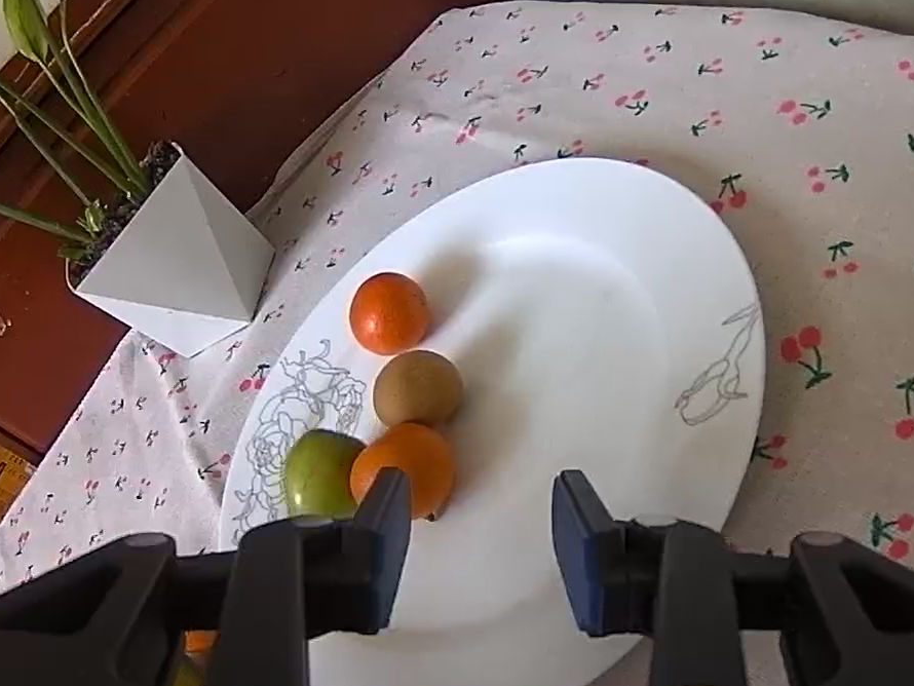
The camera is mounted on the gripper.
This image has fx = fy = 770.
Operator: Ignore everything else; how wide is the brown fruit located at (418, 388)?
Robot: Approx. 1.1 in
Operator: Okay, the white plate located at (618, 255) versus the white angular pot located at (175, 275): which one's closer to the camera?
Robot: The white plate
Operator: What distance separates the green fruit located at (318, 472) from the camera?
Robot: Approx. 8.5 in
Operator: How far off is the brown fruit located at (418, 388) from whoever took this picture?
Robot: Approx. 9.2 in
